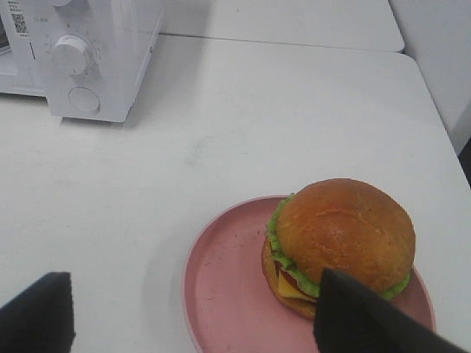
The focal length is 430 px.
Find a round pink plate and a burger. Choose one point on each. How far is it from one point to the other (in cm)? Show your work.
Round pink plate: at (237, 303), depth: about 38.4 cm
Burger: at (342, 238), depth: about 31.6 cm
Gap in the image plane: about 9.5 cm
Depth gap = 38.4 - 31.6 = 6.8 cm
Distance = sqrt(gap in the image plane^2 + depth gap^2) = sqrt(9.5^2 + 6.8^2) = 11.7 cm
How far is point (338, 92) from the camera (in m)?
0.610
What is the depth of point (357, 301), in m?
0.098
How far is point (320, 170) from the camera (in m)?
0.505
